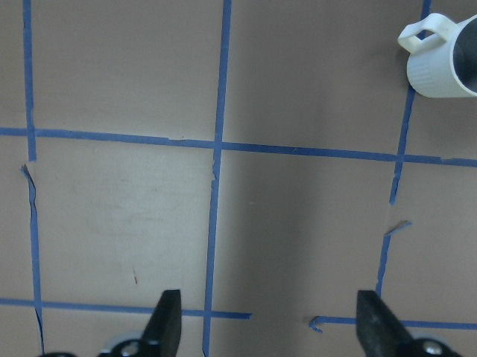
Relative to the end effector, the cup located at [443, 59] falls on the right.
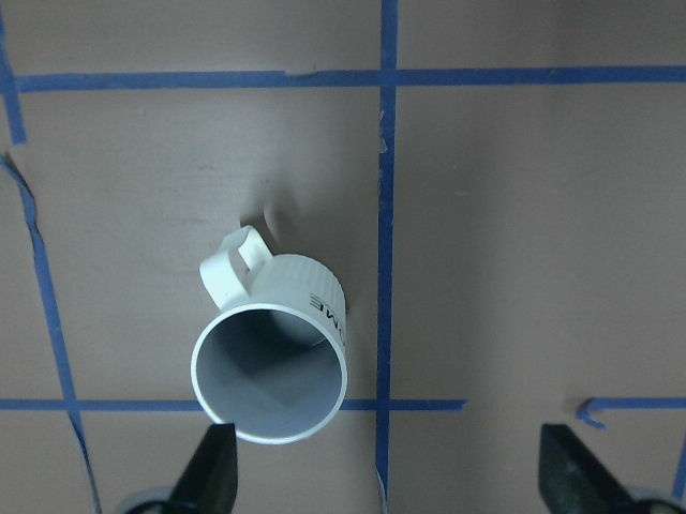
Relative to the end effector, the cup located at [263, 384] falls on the left.
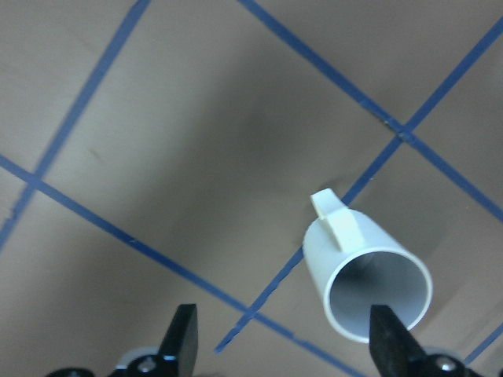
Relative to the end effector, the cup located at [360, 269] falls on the right.
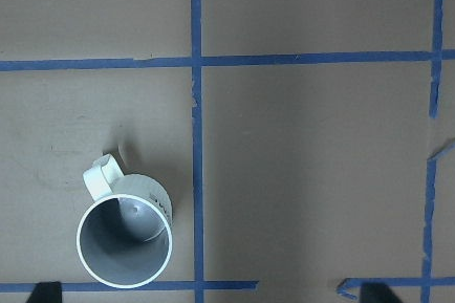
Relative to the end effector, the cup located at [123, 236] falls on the left.
